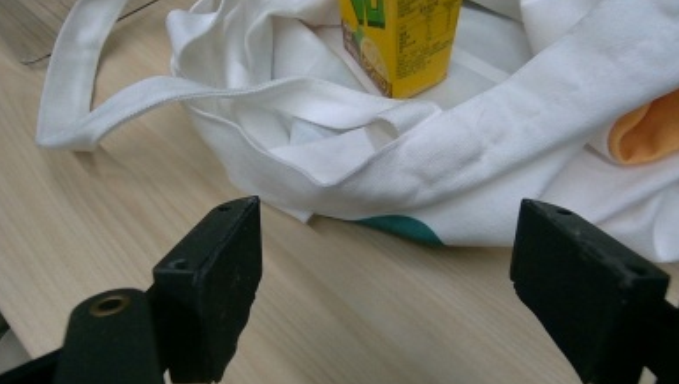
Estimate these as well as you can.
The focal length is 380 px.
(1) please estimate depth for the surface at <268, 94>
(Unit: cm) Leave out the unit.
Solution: 18.8
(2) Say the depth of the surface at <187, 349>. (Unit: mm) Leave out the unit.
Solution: 70
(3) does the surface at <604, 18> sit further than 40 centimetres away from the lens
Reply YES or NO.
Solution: NO
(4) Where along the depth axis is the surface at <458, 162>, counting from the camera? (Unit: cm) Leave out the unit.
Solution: 15.9
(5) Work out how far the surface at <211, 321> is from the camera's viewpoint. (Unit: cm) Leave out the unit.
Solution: 7.0
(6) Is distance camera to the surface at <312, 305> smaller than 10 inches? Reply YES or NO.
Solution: YES
